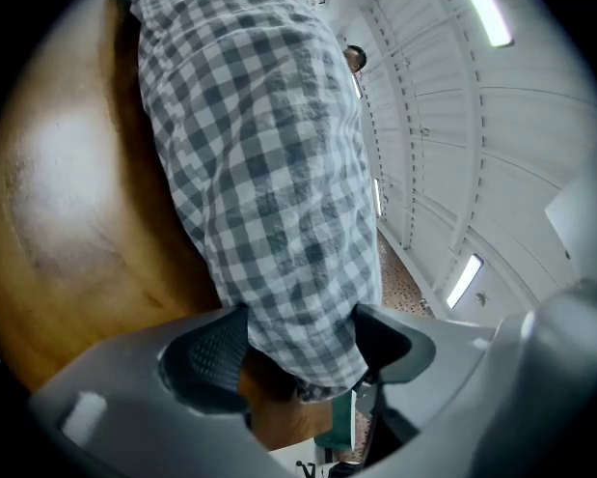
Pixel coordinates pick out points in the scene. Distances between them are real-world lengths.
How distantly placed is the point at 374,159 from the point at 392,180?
29.99 inches

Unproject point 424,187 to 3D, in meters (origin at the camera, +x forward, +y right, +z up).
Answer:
(2.130, 2.340, 0.948)

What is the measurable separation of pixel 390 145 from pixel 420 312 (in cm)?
354.2

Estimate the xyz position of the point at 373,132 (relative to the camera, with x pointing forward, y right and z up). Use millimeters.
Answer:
(2902, 1843, 2622)

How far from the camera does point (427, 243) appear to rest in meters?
2.479

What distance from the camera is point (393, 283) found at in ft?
9.243

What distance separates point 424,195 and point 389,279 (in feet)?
6.284

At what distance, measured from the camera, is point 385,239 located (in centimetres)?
375.6

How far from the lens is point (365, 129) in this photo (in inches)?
116.35

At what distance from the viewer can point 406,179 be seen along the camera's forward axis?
2397mm

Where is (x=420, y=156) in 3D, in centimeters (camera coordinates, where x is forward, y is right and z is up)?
(192.2, 215.5, 144.9)

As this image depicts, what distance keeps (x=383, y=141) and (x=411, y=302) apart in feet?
11.792

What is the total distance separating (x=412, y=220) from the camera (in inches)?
111.29

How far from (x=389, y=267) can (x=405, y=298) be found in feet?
2.860

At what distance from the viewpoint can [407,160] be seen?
2.199 m

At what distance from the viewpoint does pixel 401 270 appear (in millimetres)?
2930

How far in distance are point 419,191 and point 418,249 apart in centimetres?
137.0

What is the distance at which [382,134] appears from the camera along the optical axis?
8.754 ft

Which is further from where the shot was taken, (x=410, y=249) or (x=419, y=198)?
(x=410, y=249)
